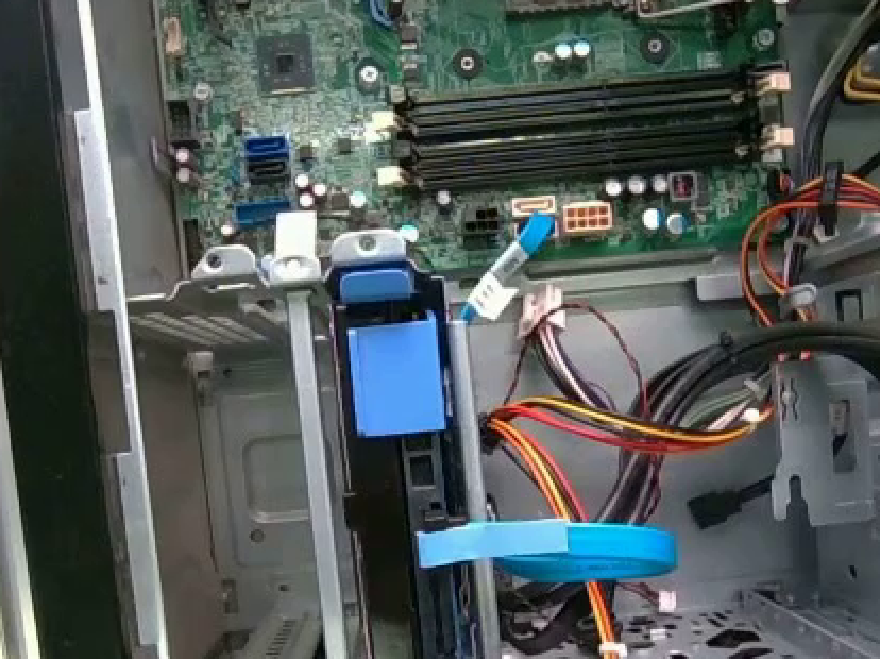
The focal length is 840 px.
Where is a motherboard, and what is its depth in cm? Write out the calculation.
Position in the image: (441, 90)
Edges: (168, 105), (774, 105)
Size in pixels = 774 - 168 = 606 px
True size ≈ 23.4 cm
Depth = focal length · true size / size in pixels = 840 · 23.4 / 606 = 32.4 cm
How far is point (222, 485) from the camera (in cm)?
35.4
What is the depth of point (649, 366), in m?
0.351
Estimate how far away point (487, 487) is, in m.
0.356
